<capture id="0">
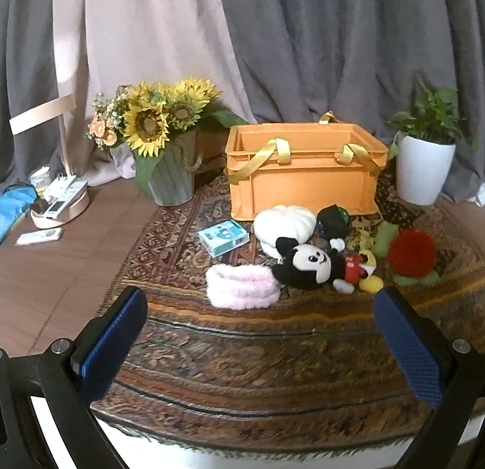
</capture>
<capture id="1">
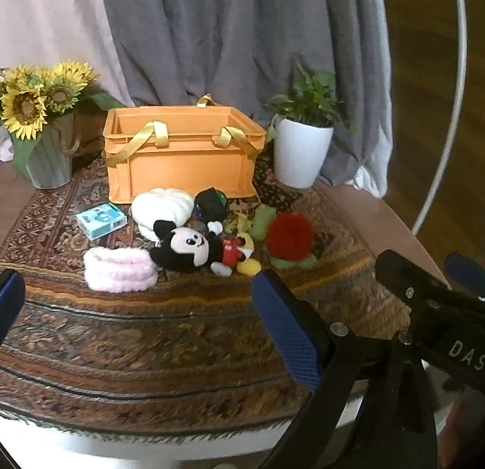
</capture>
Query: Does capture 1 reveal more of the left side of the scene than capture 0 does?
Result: no
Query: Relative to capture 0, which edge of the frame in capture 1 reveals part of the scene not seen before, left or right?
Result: right
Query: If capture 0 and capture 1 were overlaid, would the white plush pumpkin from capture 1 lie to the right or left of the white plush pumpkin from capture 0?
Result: left
